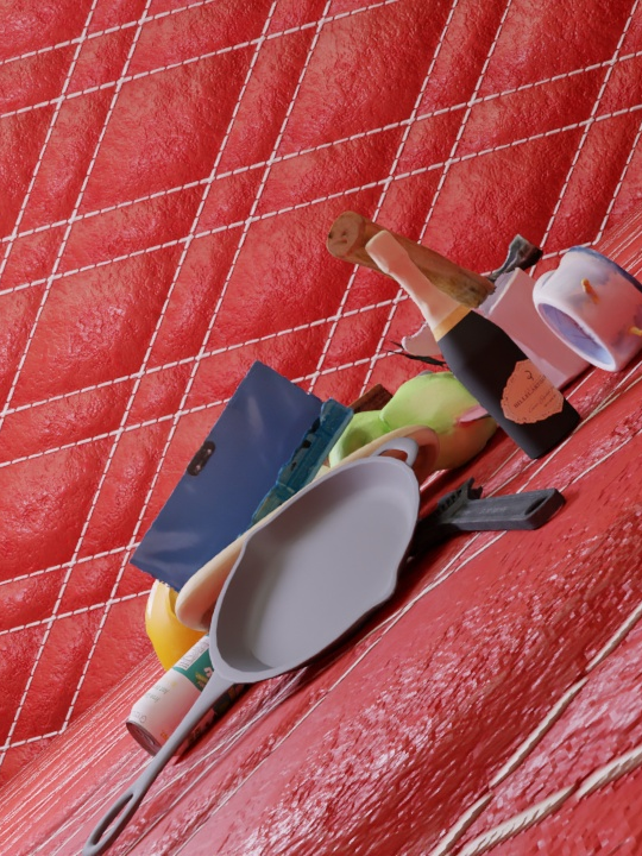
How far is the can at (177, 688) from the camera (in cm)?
88.3
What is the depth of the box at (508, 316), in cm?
91.4
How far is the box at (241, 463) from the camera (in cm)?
99.1
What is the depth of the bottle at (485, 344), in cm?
73.8
